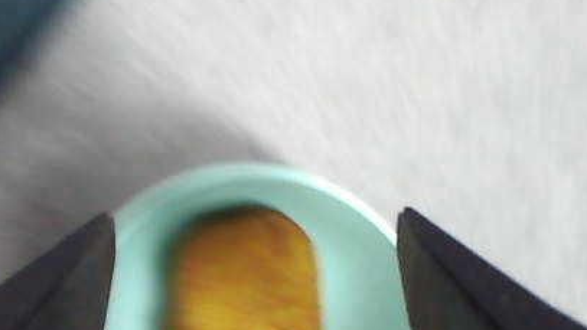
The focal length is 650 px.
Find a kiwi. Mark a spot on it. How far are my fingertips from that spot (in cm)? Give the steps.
Where the fingertips would meet: at (264, 230), depth ≈ 12.3 cm
Kiwi: at (245, 310), depth ≈ 20.6 cm
Ahead = object depth - fingertip depth = 20.6 - 12.3 = 8.3 cm
Right of the fingertips ≈ -0.5 cm
Down from the fingertips ≈ 4.5 cm
Straight-line distance = √(ahead² + right² + down²) = √(8.3² + (-0.5)² + 4.5²) = 9.5 cm
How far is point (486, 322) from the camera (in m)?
0.083
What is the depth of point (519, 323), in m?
0.082
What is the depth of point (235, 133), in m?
0.277
